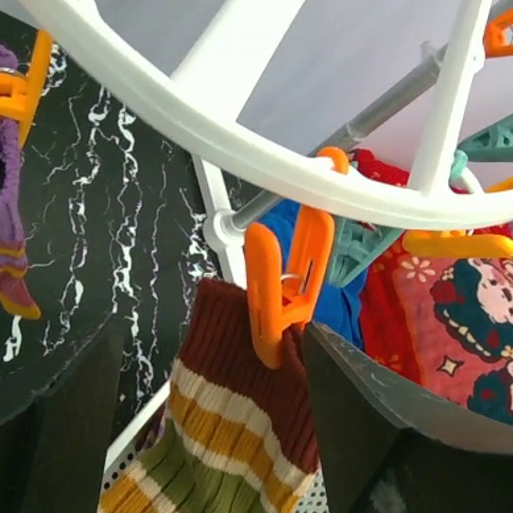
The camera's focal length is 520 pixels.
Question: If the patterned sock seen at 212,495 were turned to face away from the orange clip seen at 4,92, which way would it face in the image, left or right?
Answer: right

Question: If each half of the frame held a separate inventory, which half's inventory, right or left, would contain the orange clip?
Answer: left

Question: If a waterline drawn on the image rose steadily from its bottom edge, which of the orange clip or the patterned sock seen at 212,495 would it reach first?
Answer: the patterned sock

